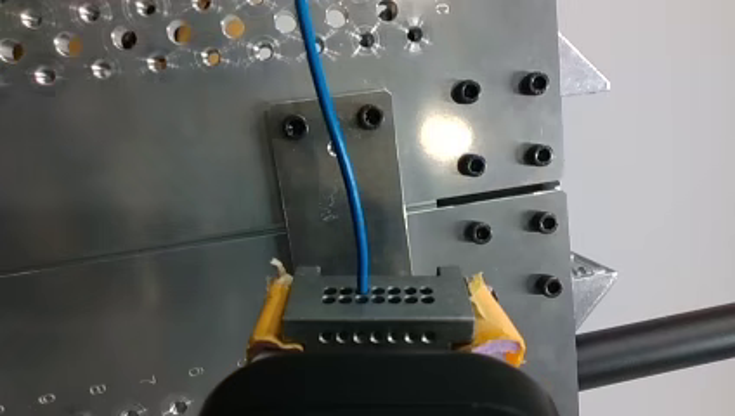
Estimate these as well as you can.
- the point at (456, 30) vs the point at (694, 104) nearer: point at (456, 30)
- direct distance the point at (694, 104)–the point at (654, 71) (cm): 3.1
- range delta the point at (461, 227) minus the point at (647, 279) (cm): -6.6
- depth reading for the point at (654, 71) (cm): 26.3
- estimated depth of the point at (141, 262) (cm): 21.0
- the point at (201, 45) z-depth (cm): 19.9
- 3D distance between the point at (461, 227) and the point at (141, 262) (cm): 13.4
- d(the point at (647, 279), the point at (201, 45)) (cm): 26.0
